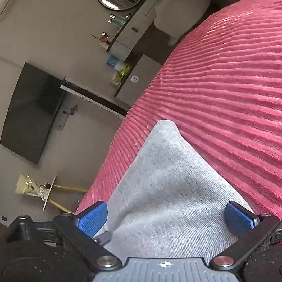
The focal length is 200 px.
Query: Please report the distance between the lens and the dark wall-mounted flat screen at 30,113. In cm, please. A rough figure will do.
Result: It's roughly 234 cm from the lens.
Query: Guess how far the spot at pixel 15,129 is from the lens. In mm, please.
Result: I'd say 2378 mm.
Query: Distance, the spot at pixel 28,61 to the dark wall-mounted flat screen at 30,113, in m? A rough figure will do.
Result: Best guess: 0.69 m.
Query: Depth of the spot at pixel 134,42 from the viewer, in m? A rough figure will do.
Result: I'd say 1.72 m.
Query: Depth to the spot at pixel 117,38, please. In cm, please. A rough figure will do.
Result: Estimated at 169 cm.
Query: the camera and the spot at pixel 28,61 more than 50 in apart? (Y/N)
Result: Y
